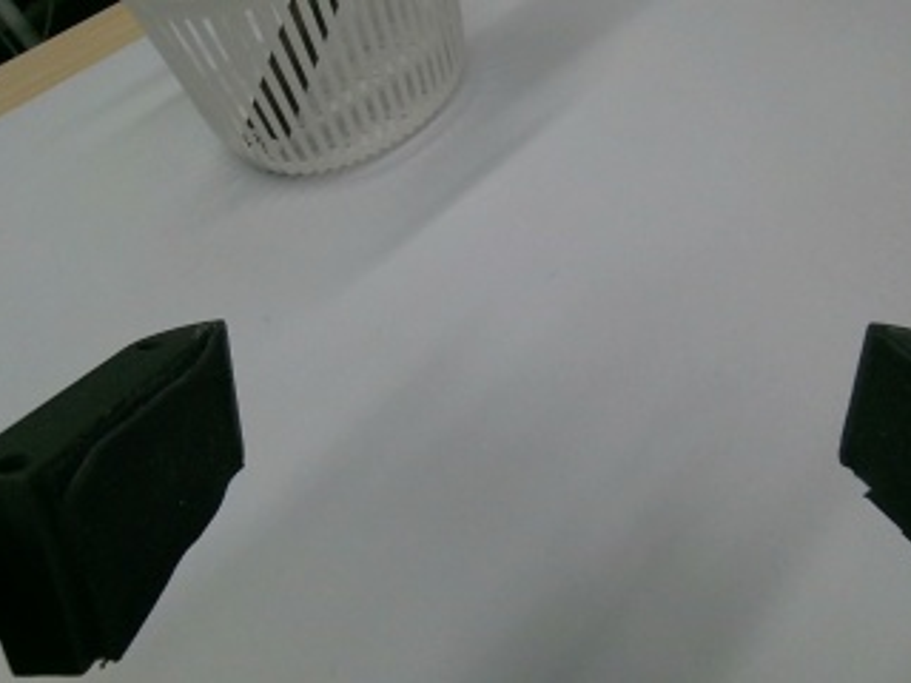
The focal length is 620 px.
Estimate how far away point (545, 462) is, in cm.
19.4
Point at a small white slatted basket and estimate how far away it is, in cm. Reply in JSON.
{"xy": [314, 78], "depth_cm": 23.3}
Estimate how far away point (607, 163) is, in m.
0.26
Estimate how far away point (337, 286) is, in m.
0.24
